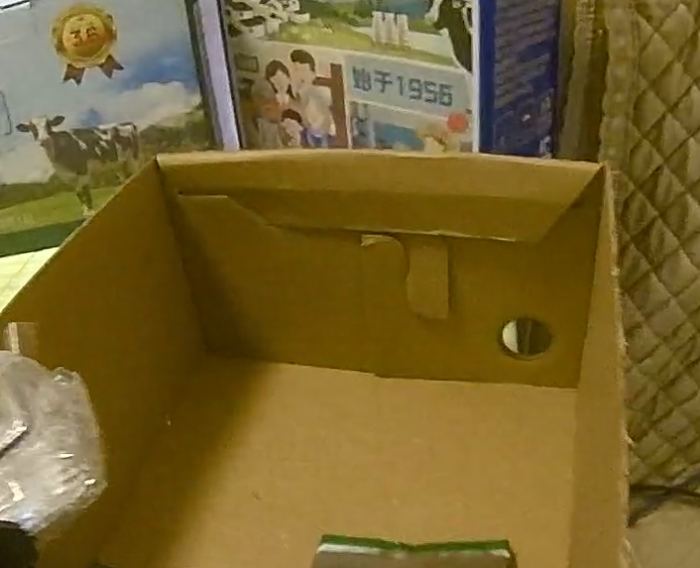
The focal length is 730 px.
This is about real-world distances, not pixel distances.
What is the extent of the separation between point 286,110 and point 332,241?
208 millimetres

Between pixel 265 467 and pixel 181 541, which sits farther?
pixel 265 467

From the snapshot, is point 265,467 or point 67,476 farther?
point 265,467

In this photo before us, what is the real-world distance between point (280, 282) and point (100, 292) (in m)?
0.095

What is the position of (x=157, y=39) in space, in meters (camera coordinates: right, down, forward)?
(-0.126, -0.167, 0.465)

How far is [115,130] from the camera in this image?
1.646ft

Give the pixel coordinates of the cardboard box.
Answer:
[594, 417]

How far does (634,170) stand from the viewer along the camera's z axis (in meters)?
0.517

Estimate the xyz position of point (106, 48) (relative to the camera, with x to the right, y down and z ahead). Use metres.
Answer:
(-0.161, -0.166, 0.466)

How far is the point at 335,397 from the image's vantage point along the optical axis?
0.379m

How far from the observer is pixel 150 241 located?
349 mm

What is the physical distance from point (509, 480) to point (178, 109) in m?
0.332

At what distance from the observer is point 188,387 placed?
39.2 cm

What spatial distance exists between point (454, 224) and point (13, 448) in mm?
222

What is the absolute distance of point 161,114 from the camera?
0.498 meters

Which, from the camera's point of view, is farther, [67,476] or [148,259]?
[148,259]

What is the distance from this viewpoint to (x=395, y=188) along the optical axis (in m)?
0.323

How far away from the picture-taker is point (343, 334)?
0.381m
